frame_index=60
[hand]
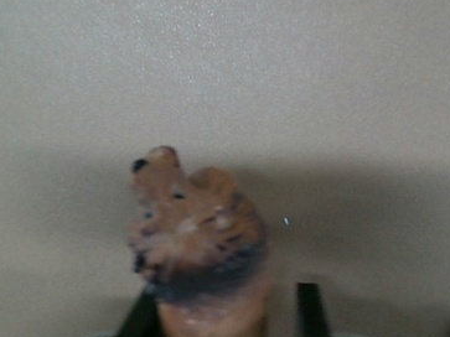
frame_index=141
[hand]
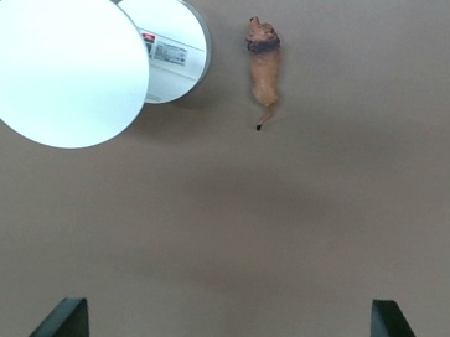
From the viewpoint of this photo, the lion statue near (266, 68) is 498 millimeters away.
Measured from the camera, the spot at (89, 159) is 596 millimeters away.
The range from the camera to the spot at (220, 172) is 580 millimeters.
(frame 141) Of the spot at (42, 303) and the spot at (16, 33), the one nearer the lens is the spot at (16, 33).
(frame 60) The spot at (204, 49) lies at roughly 171 millimeters from the camera.
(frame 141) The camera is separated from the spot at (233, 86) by 546 millimeters.
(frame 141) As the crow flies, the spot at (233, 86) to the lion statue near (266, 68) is 59 millimeters.
